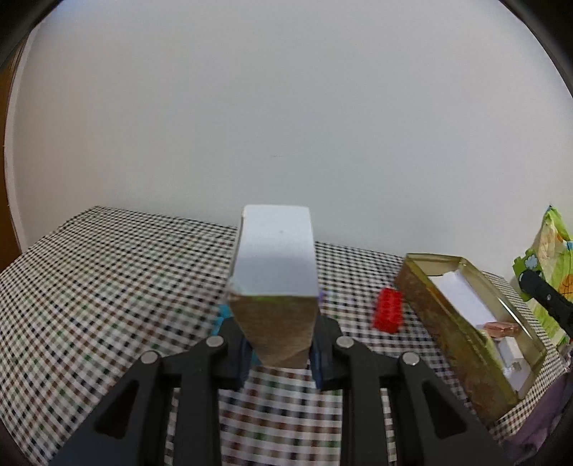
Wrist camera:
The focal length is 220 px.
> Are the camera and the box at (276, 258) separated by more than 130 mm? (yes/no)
No.
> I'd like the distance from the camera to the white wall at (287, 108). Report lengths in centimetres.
32.7 cm.
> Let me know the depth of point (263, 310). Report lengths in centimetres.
6.5 cm.
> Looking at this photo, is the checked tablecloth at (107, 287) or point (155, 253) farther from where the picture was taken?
Point (155, 253).
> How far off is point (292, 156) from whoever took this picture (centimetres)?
36.6 cm.
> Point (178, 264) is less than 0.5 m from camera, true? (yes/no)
Yes.
